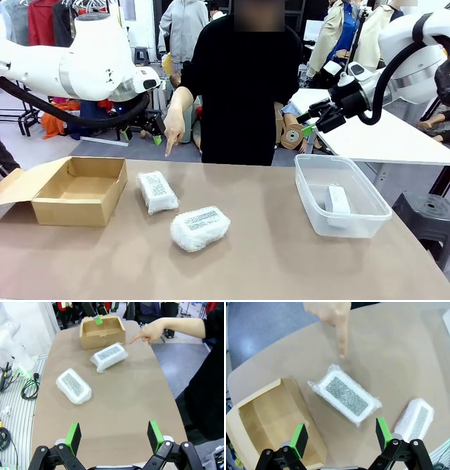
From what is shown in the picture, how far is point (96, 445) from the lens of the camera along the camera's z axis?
0.404 m

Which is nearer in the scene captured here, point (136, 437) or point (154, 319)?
point (136, 437)

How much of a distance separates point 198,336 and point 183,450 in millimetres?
540

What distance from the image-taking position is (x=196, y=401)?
525mm

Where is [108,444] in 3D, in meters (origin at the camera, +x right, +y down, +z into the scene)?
(-0.011, 0.187, 0.406)

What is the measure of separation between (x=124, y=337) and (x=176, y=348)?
1835 mm

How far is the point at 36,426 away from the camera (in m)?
0.447

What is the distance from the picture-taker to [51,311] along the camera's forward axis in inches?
65.59

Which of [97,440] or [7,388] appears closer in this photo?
[97,440]

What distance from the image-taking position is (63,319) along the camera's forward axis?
187.1 cm

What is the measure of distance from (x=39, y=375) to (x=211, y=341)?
297.4 centimetres

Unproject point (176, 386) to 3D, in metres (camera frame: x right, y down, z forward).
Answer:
(0.872, -0.025, 1.577)

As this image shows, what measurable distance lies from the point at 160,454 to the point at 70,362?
2.072 feet

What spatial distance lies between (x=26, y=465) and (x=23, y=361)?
662 millimetres

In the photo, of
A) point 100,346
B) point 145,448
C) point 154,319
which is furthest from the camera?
point 154,319

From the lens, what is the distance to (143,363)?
601 mm

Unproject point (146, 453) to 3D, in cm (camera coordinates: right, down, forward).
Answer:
(11.3, 21.7, 37.7)

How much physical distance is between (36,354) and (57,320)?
1.115 m

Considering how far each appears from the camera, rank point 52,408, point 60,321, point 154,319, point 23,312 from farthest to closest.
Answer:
1. point 60,321
2. point 154,319
3. point 23,312
4. point 52,408

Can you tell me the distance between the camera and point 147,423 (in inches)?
17.20

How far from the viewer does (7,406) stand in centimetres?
61.6

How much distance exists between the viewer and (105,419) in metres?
0.458
